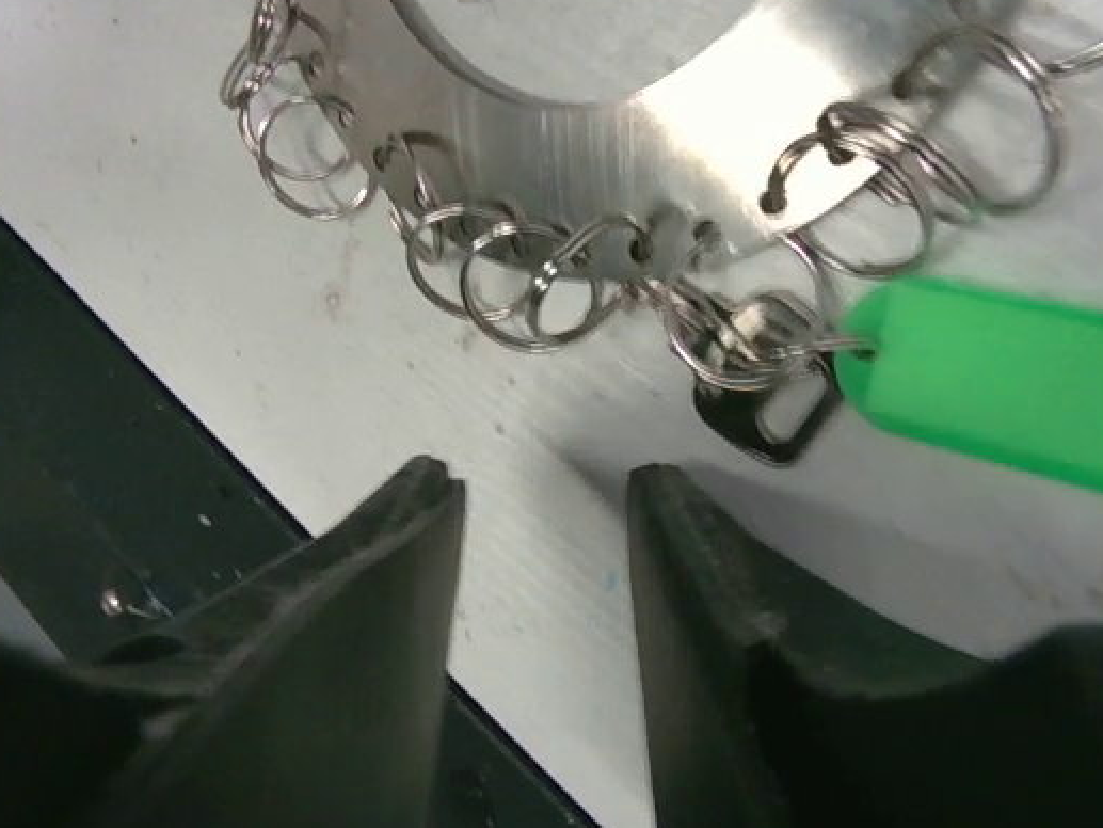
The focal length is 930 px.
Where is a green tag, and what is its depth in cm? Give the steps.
Position in the image: (1091, 397)
Edges: (1028, 470), (1068, 309)
Size in the image = √((1068 - 1028)² + (470 - 309)²) = 166 px
Real size ≈ 2.1 cm
Depth = focal length × real size / size in the image = 930 × 2.1 / 166 = 11.8 cm
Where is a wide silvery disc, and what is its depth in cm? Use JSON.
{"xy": [602, 13], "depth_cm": 14.0}
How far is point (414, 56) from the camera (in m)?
0.162
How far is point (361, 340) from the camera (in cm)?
19.0
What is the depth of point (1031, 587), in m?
0.124
